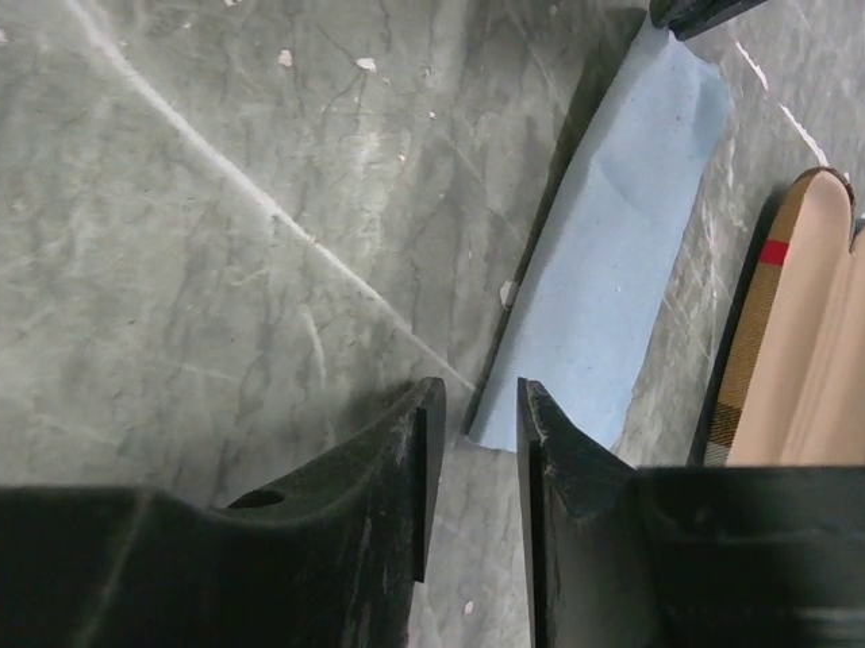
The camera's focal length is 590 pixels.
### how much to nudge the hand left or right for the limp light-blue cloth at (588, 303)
right: 3.3 cm

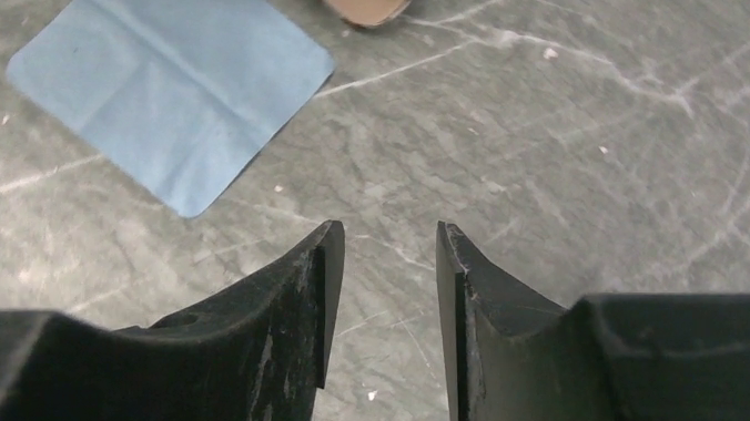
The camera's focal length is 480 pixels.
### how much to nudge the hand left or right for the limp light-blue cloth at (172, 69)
left: 13.6 cm

